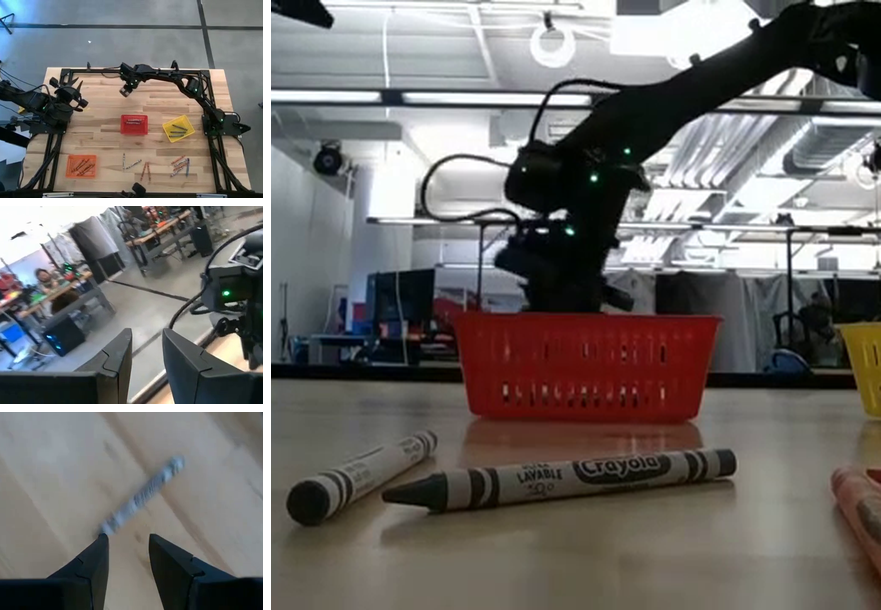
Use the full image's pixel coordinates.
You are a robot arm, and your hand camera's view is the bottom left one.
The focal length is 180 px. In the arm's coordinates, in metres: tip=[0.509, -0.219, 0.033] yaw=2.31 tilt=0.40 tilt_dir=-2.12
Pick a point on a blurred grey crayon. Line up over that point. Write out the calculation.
Blurred grey crayon: pixel (143, 502)
Where the gripper would land: (133, 535)
Gap right in the image ~ 0.008 m
Gap up in the image ~ 0.027 m
Image right, in the arm's axes = (cos(yaw), sin(yaw)) = (cos(2.31), sin(2.31)) = (-0.674, 0.739)
Image up, in the arm's axes = (-sin(yaw), cos(yaw)) = (-0.739, -0.674)
Move = gap right * image right + gap up * image up = 0.008 * (-0.674, 0.739) + 0.027 * (-0.739, -0.674) = (-0.025, -0.012) m
New position = tip + move = (0.509, -0.219) + (-0.025, -0.012) = (0.484, -0.231) m
Distance to move = sqrt((-0.025)**2 + (-0.012)**2) = 0.028 m
Lined up to begin with (within 0.02 m)? 0.028 >= 0.02, so no
